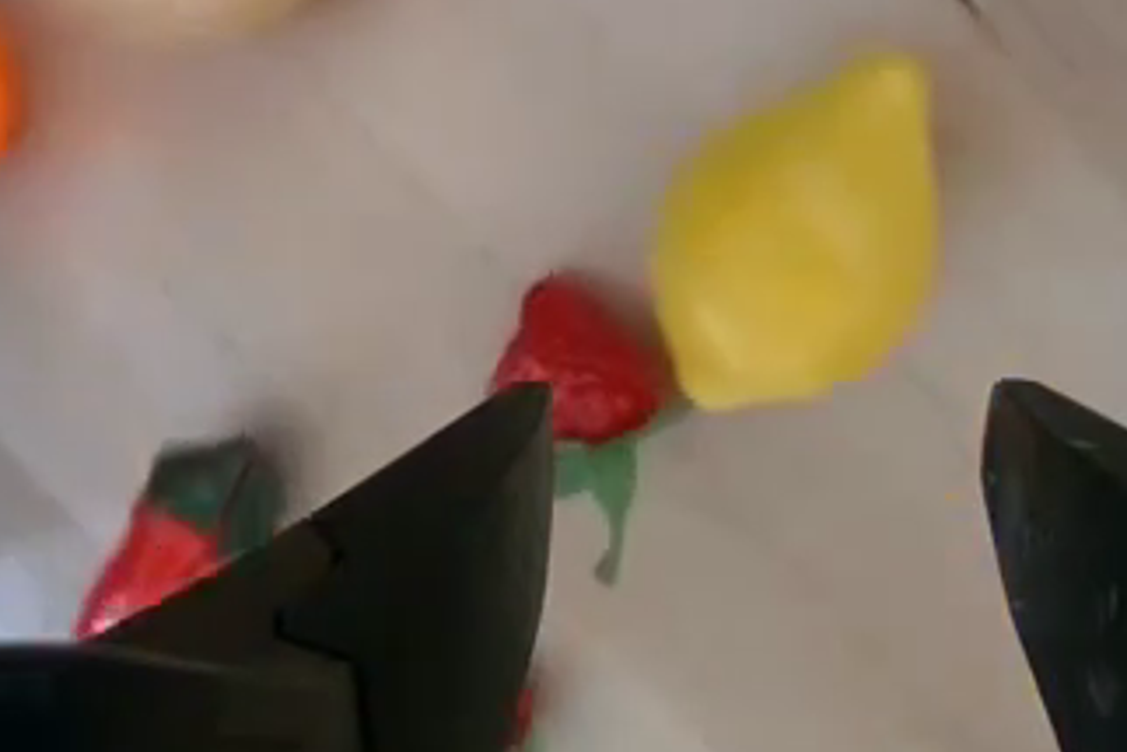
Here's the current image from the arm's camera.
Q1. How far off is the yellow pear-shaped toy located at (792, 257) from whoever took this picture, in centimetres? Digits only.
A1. 16.3

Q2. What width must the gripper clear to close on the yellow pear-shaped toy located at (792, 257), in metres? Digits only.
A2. 0.043

